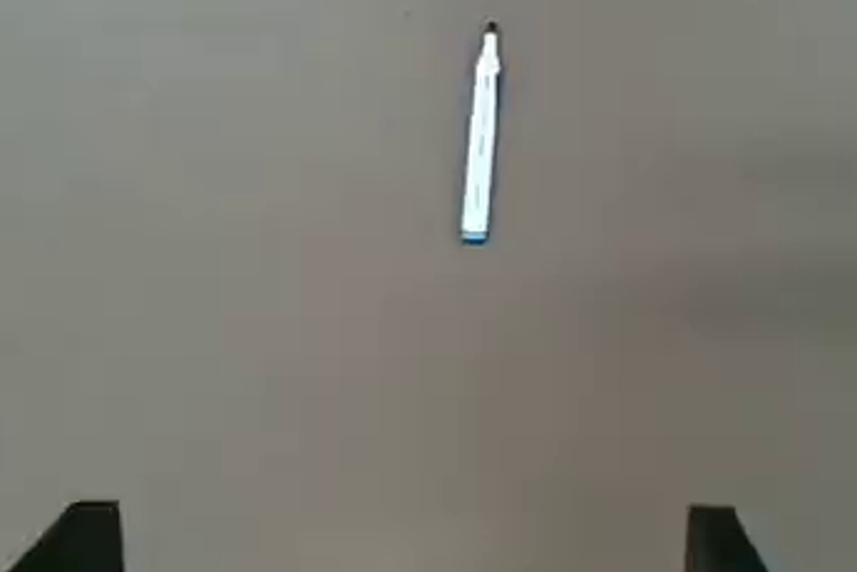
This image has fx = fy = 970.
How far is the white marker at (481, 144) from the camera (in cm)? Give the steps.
Actual span ≈ 13.7 cm
Opposite edges: (473, 245), (492, 24)
Span in the image = sqrt((492 - 473)^2 + (245 - 24)^2) = 222 px
Depth = focal length * actual span / span in the image = 970 * 13.7 / 222 = 59.9 cm
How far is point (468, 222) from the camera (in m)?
0.602
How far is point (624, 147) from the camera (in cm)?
60.2
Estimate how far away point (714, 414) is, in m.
0.622
